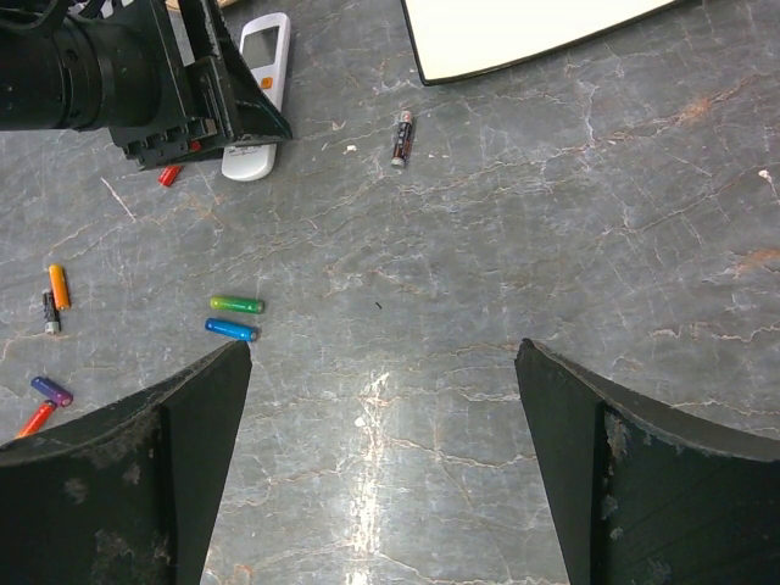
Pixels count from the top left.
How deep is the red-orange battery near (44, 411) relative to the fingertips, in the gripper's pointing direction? 10.0 cm
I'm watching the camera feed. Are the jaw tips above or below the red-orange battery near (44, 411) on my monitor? above
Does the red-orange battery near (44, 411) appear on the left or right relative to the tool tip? left
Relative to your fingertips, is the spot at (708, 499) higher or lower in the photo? lower
